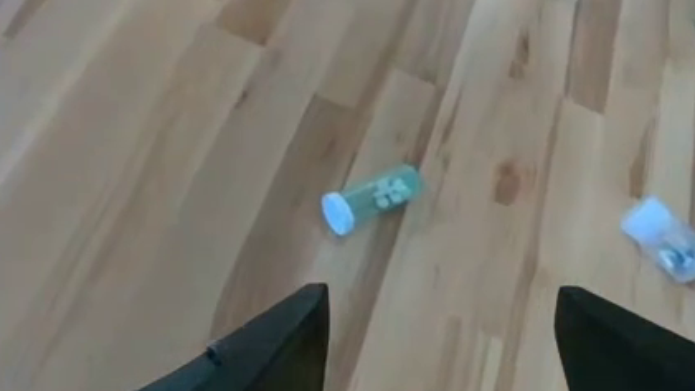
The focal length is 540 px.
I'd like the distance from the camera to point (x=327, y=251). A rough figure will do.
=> 0.33 m
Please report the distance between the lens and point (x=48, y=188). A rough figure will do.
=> 0.32 m
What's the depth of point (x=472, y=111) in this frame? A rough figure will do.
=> 0.40 m
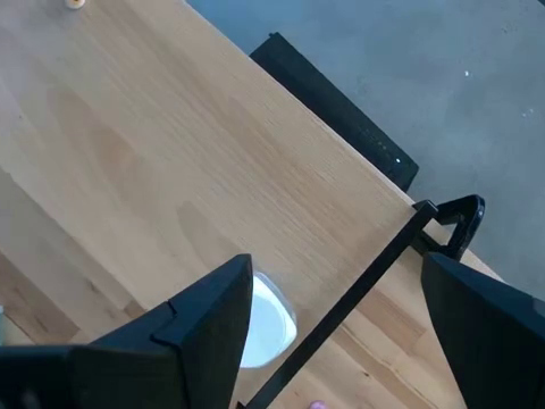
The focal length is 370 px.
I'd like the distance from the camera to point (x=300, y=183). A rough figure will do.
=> 0.29 m
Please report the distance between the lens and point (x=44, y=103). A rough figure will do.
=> 0.31 m
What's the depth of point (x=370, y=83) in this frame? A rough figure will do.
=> 1.32 m
